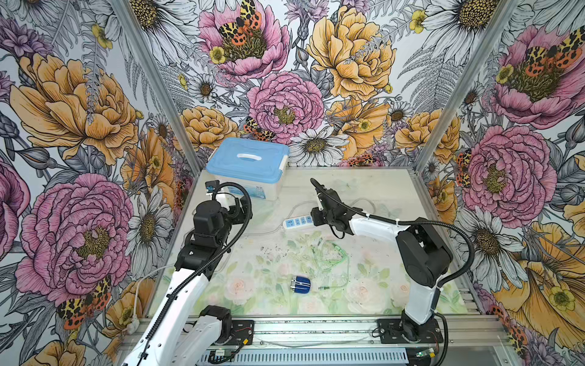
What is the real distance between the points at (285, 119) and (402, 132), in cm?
56.1
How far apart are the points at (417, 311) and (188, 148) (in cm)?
113.7
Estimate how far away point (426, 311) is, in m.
0.609
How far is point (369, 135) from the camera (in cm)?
112.7
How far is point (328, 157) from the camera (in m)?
1.238
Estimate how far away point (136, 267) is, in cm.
80.8
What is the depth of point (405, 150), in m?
1.200
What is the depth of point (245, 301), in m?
0.819
